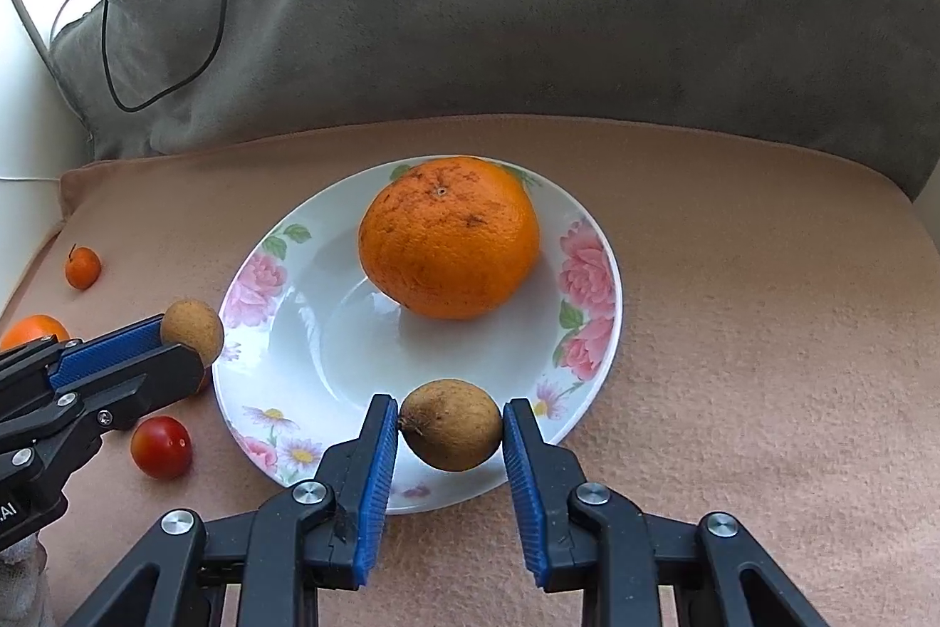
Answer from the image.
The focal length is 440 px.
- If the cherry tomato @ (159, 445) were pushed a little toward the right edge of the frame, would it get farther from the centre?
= no
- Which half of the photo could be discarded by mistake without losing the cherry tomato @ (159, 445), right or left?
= right
